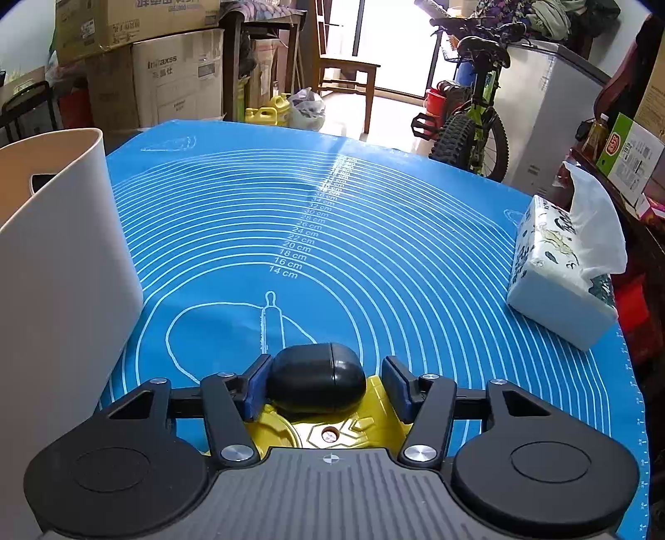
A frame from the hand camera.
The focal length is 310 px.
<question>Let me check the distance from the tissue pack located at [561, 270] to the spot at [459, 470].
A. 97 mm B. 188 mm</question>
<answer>B</answer>
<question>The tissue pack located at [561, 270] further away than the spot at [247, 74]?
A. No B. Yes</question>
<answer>A</answer>
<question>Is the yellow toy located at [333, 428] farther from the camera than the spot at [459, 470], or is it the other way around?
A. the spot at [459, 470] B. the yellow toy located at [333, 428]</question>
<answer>B</answer>
